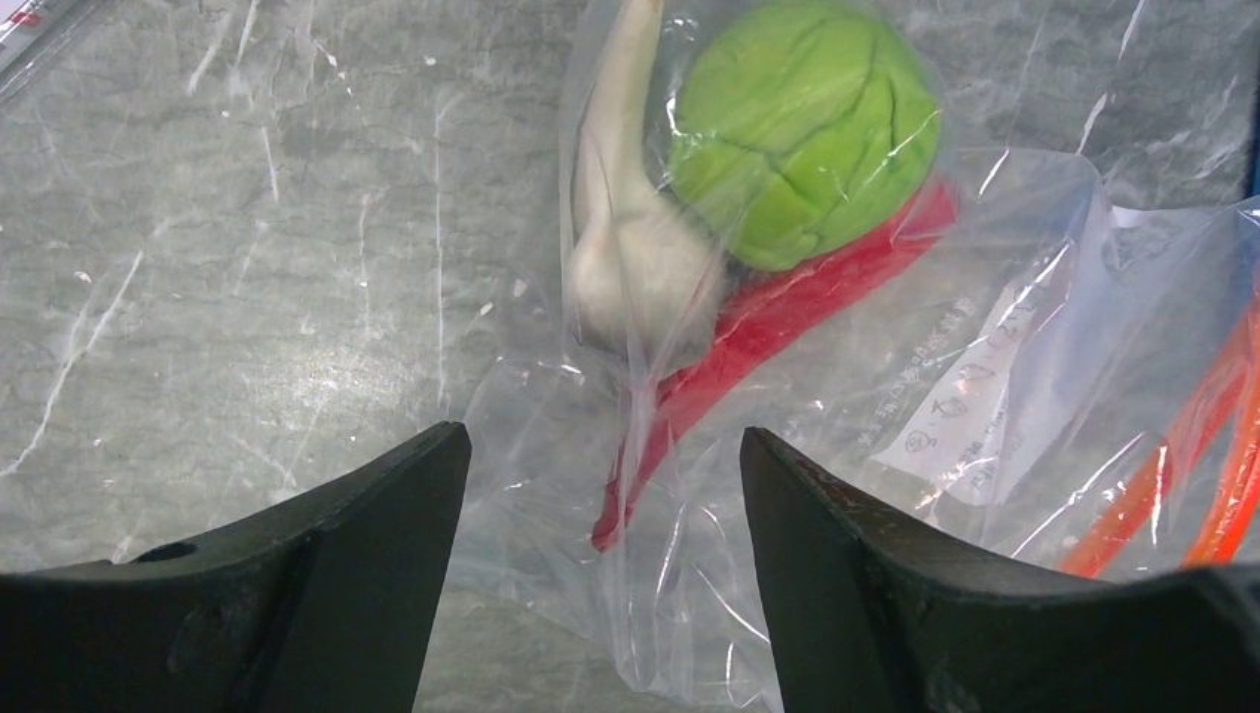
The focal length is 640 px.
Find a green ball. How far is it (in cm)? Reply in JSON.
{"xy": [807, 112], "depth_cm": 14.7}
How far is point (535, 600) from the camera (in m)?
0.256
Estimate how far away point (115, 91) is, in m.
0.172
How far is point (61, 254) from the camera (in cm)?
18.3
